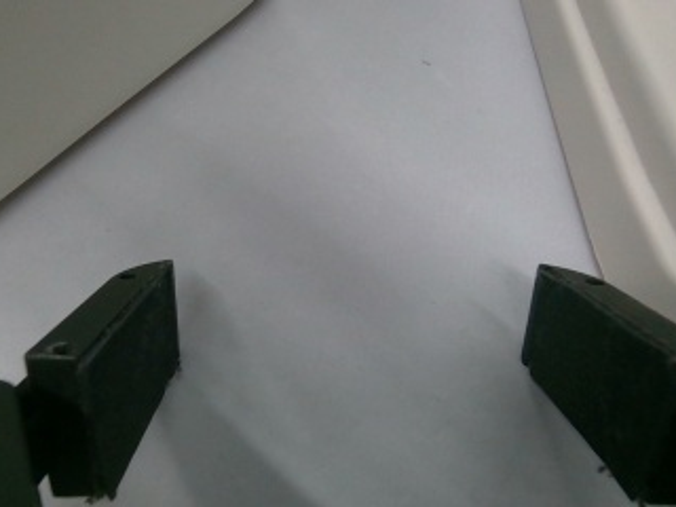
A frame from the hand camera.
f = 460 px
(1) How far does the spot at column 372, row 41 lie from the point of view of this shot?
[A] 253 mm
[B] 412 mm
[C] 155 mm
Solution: [C] 155 mm
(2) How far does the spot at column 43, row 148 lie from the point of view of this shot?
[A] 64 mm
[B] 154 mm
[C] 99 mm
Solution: [C] 99 mm
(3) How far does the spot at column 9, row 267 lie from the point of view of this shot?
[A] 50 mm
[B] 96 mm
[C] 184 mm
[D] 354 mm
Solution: [B] 96 mm
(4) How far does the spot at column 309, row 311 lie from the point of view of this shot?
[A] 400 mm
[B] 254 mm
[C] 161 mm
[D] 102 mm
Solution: [D] 102 mm
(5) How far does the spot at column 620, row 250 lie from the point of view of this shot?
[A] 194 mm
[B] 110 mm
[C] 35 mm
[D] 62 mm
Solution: [B] 110 mm
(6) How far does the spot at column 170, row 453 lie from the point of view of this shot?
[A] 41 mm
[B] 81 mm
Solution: [B] 81 mm
